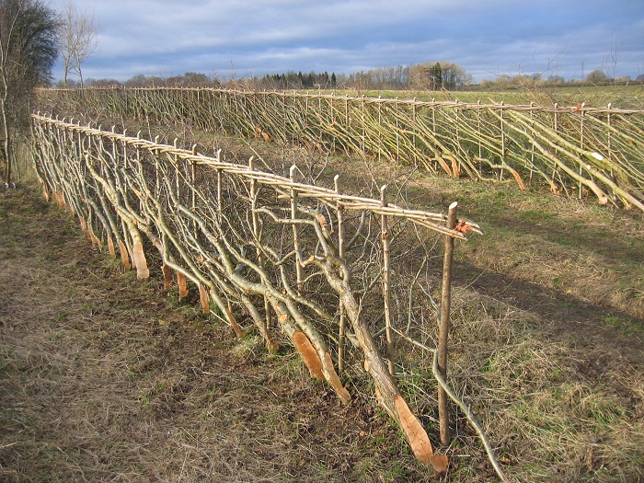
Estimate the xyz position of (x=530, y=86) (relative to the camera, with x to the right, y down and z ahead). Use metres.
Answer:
(3.93, -2.91, 10.30)

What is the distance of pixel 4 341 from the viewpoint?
4.29 metres

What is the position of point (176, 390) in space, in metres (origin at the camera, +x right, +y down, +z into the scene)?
(-1.00, 1.02, 3.73)

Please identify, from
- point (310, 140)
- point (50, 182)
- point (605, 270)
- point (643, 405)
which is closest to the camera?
point (643, 405)

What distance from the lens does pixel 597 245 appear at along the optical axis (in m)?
6.30

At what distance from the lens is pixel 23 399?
11.8 ft

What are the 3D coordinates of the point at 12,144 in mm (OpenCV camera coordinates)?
(-6281, -1960, 11094)

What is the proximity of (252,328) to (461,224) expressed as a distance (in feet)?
7.92

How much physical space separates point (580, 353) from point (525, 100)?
811 centimetres

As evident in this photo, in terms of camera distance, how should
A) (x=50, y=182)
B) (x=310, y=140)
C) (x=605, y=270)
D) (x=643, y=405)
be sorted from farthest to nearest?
(x=310, y=140)
(x=50, y=182)
(x=605, y=270)
(x=643, y=405)

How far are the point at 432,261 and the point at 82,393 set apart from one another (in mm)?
3583

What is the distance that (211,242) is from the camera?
187 inches

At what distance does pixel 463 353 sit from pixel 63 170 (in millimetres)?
6990

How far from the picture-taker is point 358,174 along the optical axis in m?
10.0

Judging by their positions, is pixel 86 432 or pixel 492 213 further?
pixel 492 213

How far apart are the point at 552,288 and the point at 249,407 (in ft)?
10.5

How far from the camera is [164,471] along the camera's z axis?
9.64ft

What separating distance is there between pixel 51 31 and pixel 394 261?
17.0 metres

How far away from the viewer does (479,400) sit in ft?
10.5

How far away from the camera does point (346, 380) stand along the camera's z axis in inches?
143

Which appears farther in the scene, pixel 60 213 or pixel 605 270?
pixel 60 213

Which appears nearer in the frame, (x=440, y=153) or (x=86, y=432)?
(x=86, y=432)

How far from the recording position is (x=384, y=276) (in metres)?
3.21
